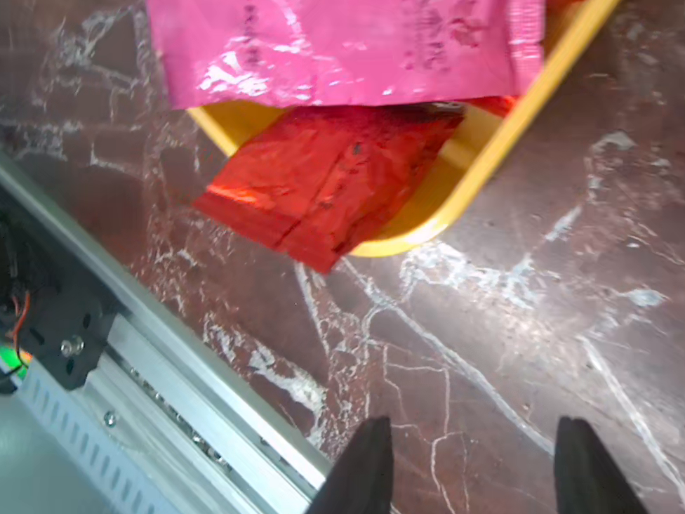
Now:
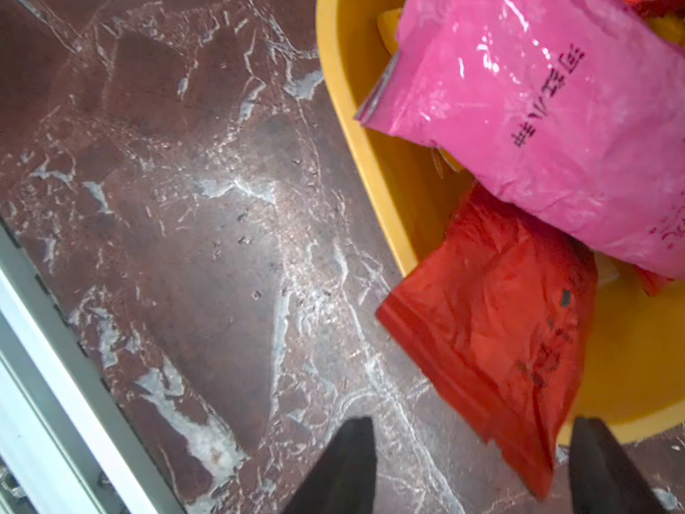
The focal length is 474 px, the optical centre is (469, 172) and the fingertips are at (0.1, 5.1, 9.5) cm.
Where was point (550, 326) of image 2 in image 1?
[343, 170]
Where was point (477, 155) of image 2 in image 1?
[241, 87]
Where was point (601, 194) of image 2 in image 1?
[332, 62]
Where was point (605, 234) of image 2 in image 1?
[373, 90]
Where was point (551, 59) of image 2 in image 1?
[238, 0]
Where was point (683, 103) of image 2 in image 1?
out of view
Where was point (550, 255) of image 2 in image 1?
[348, 126]
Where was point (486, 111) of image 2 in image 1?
[226, 57]
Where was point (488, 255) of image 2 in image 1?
[287, 147]
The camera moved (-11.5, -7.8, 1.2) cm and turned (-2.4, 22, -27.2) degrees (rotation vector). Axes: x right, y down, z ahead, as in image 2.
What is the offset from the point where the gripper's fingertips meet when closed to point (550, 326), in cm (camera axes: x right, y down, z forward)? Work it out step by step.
In image 1: (343, 170)
Lens distortion: small
With the camera's turn undone = (343, 170) rotated by (2.4, -22, 27.2) degrees = (145, 30)
Disparity in x = 145 − 550 = -405 px
Pixels from centre = 145 − 469 = -324 px
Depth = (focal length × move right − pixels from centre × move ahead) ÷ disparity = (474 × (-11.5) − (-324) × 1.2) ÷ (-405) = (-5451 − (-388.8)) ÷ (-405) = -5062.2 ÷ (-405) = 12.5 cm
Right of the camera ≈ 2.1 cm
Down from the camera ≈ 3.8 cm
Offset = (right, down, depth) − fingertips = (2.1, 3.8, 12.5) − (0.1, 5.1, 9.5) = (2.0, -1.3, 3.0) cm
Is that point where the fingertips would close? no
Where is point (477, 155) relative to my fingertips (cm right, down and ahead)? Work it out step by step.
In image 1: (241, 87)
Lens distortion: small
With the camera's turn undone = (241, 87) rotated by (2.4, -22, 27.2) degrees = (54, -139)
Disparity in x = 54 − 477 = -423 px
Pixels from centre = 54 − 469 = -415 px
Depth = (focal length × move right − pixels from centre × move ahead) ÷ disparity = (474 × (-11.5) − (-415) × 1.2) ÷ (-423) = (-5451 − (-498)) ÷ (-423) = -4953 ÷ (-423) = 11.7 cm
Right of the camera = (x − centre x) × depth ÷ focal length = (477 − 469) × 11.7 ÷ 474 = 0.2 cm
Down from the camera = (y − centre y) × depth ÷ focal length = (155 − 172) × 11.7 ÷ 474 = -0.4 cm
Offset = (right, down, depth) − fingertips = (0.2, -0.4, 11.7) − (0.1, 5.1, 9.5) = (0.1, -5.5, 2.2) cm
Is that point where the fingertips would close? no
